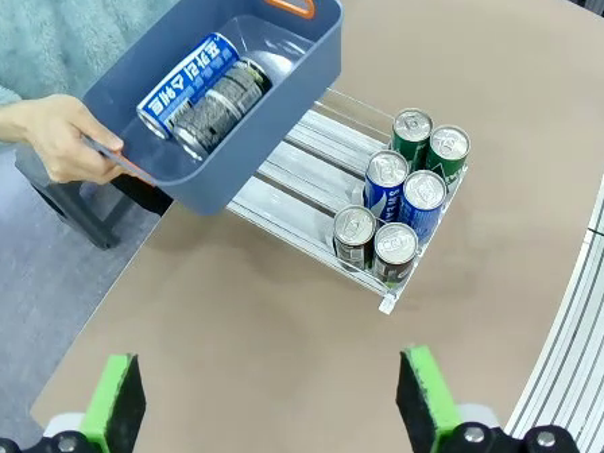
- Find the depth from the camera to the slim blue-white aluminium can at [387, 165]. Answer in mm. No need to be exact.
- approximately 576 millimeters
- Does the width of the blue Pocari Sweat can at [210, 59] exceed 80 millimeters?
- no
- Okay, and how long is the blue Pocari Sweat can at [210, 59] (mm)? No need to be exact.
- approximately 142 millimeters
